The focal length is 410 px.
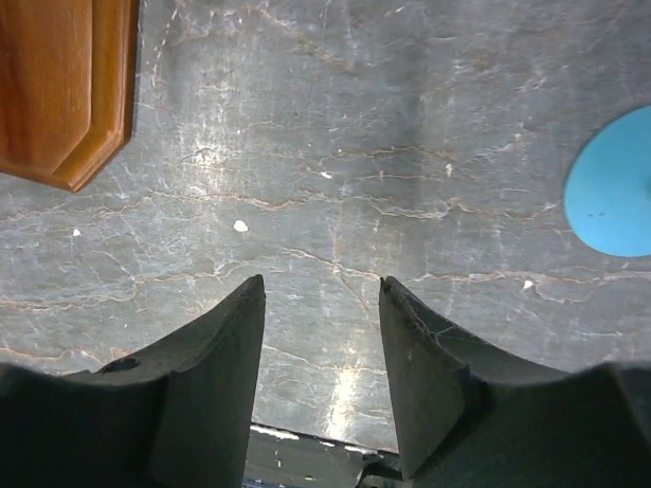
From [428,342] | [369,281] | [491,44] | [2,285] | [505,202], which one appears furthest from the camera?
[2,285]

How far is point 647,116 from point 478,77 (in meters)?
0.076

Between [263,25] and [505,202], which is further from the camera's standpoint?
[505,202]

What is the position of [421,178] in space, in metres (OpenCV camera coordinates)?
(0.047, -0.032, 0.201)

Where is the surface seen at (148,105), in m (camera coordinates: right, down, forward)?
(-0.086, -0.067, 0.199)

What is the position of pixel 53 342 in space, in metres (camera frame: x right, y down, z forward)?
(-0.182, 0.066, 0.274)

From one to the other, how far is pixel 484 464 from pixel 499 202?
163mm

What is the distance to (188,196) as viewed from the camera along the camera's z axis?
0.218 meters

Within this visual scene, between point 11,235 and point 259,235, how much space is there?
5.90 inches

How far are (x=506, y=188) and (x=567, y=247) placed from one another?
0.047 m

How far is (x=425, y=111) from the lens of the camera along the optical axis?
188 millimetres

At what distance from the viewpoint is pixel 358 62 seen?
0.182 meters

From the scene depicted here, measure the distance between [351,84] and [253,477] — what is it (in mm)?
288

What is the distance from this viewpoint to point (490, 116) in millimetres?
186

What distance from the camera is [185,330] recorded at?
0.097 metres

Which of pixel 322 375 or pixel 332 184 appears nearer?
pixel 332 184

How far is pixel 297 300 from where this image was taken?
24.0 centimetres

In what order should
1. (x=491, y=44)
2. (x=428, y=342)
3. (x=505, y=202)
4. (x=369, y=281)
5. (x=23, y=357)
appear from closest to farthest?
(x=428, y=342) → (x=491, y=44) → (x=505, y=202) → (x=369, y=281) → (x=23, y=357)

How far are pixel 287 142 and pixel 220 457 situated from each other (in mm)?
147

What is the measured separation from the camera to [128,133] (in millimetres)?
204

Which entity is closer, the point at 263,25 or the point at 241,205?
the point at 263,25

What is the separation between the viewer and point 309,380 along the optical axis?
26.6 centimetres

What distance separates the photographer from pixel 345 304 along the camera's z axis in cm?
23.7
